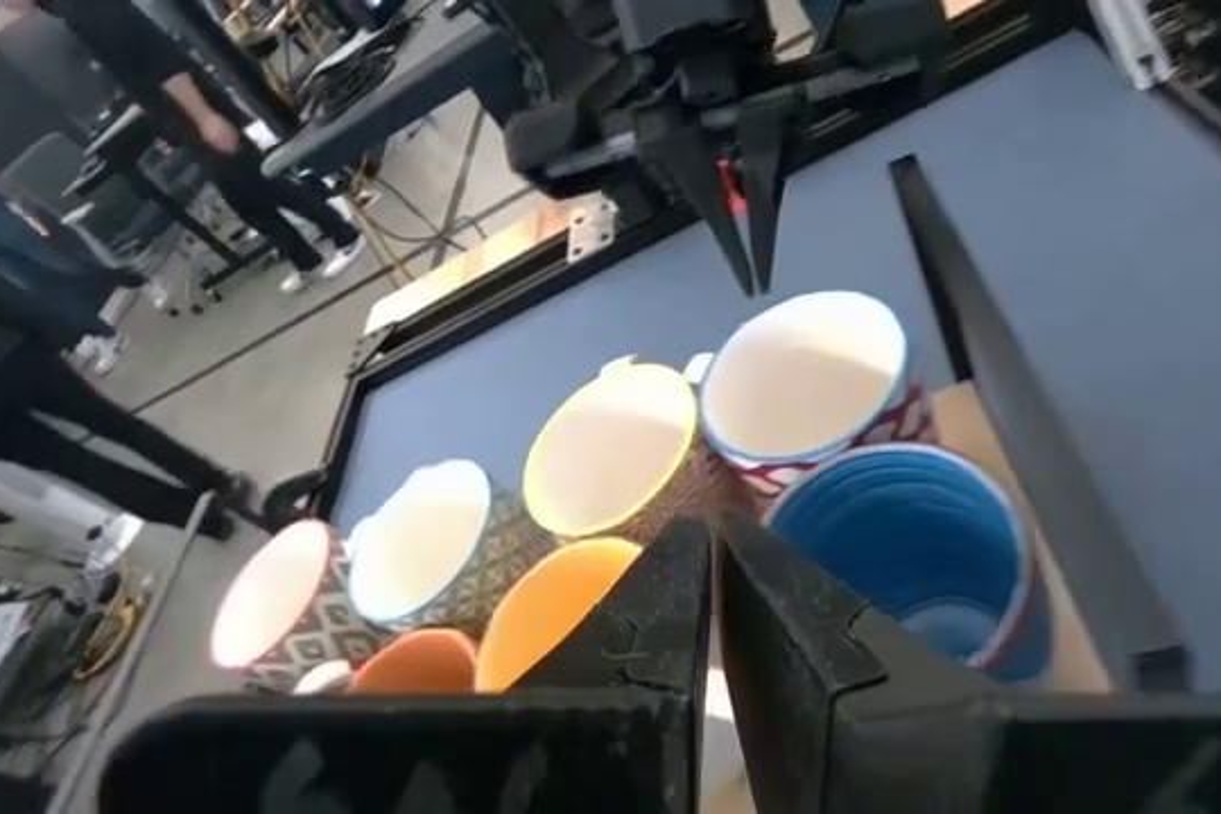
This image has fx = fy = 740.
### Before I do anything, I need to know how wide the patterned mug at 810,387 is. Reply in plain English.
Width-wise, the patterned mug at 810,387 comes in at 8.0 cm.

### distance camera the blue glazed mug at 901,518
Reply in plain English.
The camera sees the blue glazed mug at 901,518 at a depth of 25.7 cm.

